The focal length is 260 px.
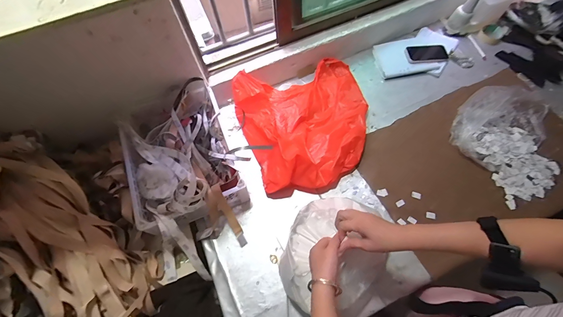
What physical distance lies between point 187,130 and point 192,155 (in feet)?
0.308

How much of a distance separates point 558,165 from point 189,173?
3.616ft

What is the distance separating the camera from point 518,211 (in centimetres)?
75.4

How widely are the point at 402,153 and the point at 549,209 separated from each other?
1.376 feet

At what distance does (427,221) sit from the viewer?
766 mm

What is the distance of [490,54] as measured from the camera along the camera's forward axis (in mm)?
992

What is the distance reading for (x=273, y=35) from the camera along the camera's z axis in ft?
3.111

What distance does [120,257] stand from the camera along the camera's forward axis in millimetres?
663

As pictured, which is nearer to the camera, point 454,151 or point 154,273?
point 154,273

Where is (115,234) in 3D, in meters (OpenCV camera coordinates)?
(-0.440, 0.200, 0.696)

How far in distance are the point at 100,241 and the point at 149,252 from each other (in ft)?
0.431

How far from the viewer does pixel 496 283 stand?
0.411 metres

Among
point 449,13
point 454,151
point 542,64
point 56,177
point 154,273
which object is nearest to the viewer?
point 56,177

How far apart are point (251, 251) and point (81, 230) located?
420mm

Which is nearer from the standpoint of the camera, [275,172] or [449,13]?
[275,172]

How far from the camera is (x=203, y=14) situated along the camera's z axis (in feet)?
4.978

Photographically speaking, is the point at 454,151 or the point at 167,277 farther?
the point at 454,151

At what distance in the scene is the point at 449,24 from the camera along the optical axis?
3.468 ft

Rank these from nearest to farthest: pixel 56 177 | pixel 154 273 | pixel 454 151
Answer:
1. pixel 56 177
2. pixel 154 273
3. pixel 454 151

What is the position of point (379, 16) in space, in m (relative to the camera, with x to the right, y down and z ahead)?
(0.369, -0.532, 0.988)

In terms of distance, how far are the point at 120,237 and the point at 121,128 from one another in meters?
0.305

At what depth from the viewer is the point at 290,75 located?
1015mm

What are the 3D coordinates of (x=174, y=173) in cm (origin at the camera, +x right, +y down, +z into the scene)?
(-30.0, 4.2, 73.5)
